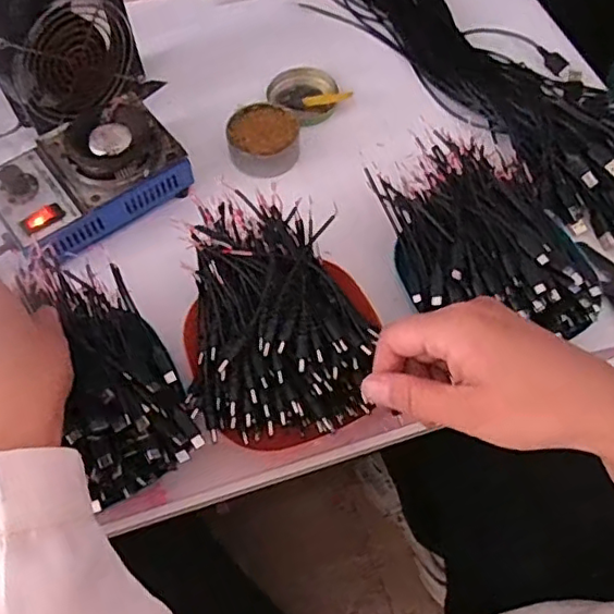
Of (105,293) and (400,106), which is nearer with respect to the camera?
(105,293)

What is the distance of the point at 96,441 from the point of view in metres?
0.379

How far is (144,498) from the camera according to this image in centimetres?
41.4

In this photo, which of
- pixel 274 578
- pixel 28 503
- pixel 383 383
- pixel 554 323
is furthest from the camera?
pixel 274 578

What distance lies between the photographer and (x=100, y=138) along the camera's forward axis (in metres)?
0.510

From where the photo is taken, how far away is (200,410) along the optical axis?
0.419 meters

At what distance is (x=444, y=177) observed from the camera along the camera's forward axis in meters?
0.477

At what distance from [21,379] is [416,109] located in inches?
16.83

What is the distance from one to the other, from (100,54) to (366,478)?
645 millimetres

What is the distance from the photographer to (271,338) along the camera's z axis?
0.401 metres

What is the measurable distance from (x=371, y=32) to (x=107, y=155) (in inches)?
12.14

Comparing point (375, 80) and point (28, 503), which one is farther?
point (375, 80)

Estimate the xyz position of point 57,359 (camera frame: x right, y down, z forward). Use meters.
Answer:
(-0.137, 0.029, 0.347)

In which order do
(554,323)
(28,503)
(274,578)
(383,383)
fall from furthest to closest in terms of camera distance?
1. (274,578)
2. (554,323)
3. (383,383)
4. (28,503)

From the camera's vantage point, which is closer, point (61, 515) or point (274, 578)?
point (61, 515)

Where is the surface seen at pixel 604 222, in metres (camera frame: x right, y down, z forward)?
(0.243, -0.069, 0.517)

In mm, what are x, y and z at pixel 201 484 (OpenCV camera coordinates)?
(-72, 123, 436)

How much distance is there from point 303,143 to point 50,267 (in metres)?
0.252

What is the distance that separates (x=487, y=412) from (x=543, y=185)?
0.945ft

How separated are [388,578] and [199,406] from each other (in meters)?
0.593

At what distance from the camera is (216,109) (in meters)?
0.607

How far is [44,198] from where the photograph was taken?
500 millimetres

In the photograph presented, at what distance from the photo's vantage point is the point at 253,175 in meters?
0.562
